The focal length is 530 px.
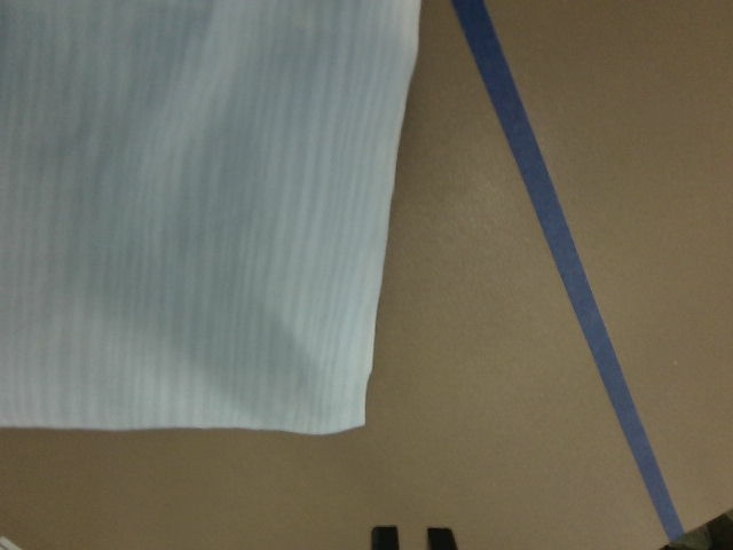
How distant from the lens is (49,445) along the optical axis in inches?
8.31

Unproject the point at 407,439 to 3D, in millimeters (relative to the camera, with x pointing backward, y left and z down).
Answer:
(-244, -18, 77)

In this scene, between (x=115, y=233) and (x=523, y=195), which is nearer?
(x=115, y=233)

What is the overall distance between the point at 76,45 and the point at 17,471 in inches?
6.57

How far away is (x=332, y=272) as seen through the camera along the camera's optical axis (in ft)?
0.652

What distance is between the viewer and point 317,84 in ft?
0.567

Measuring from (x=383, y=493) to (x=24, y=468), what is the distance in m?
0.154

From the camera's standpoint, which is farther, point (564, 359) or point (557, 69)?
point (564, 359)

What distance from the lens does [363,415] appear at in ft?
0.742

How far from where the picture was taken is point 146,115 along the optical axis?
170 millimetres

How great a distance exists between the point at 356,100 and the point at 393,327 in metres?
0.092

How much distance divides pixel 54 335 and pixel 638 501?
298 millimetres

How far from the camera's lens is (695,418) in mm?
273

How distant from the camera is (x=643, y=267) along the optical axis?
230mm

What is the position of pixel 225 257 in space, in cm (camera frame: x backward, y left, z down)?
(-19.1, 5.1, -0.6)

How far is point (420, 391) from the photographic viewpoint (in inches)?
9.24

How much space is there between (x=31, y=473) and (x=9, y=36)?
0.166 meters

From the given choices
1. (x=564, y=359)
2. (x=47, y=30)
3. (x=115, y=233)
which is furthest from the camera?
(x=564, y=359)

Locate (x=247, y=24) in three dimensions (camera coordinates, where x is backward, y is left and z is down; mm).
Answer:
(-168, 38, -79)

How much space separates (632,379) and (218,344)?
0.633ft

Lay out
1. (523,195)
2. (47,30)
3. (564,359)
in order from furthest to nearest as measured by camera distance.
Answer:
(564,359) > (523,195) > (47,30)

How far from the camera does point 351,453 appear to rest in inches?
9.48

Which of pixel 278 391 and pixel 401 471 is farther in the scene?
pixel 401 471
